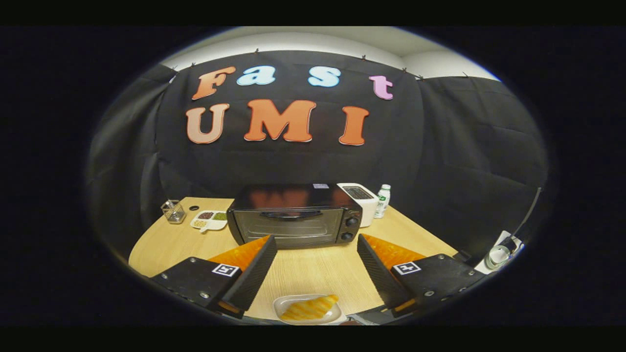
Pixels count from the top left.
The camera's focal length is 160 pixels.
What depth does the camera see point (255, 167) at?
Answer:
856 mm
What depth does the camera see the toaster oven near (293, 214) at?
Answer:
395 mm
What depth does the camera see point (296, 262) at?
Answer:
408 mm
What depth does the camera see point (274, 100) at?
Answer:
727 mm
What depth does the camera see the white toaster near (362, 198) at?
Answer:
602 mm
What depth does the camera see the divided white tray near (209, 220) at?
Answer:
551 mm
